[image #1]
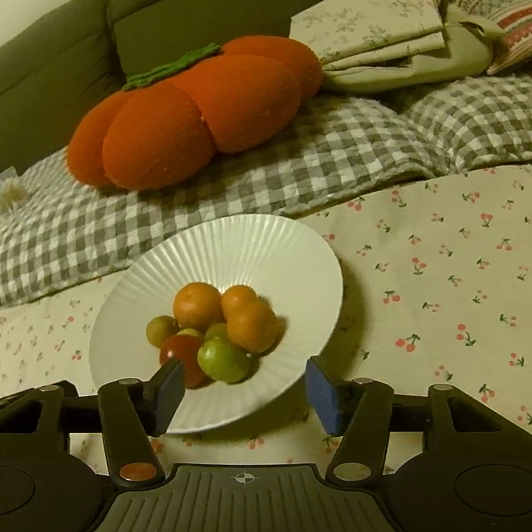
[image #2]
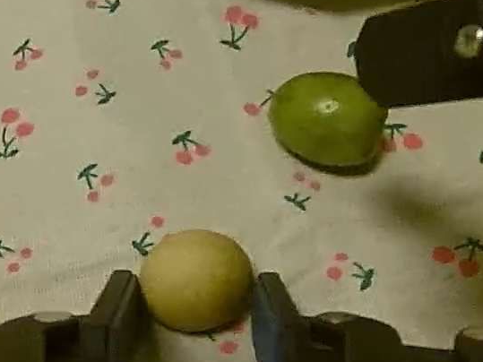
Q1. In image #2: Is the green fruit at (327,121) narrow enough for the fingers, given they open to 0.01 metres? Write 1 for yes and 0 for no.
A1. 0

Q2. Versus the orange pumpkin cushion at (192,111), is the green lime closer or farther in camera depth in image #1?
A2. closer

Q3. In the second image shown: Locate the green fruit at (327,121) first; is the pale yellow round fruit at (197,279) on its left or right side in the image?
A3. left

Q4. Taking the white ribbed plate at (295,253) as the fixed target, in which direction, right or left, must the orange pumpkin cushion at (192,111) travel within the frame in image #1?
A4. right

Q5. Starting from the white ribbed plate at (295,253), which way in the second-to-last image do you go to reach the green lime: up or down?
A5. down

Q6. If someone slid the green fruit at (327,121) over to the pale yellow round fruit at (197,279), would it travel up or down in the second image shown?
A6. down

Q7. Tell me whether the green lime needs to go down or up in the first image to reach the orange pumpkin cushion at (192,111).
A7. up

